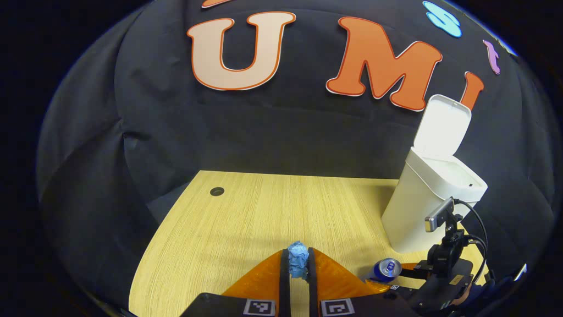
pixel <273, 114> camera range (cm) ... 51.5
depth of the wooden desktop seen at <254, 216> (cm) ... 51.4
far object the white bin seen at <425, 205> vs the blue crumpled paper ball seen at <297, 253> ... white bin
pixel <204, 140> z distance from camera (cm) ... 58.0
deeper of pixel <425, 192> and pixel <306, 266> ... pixel <425, 192>
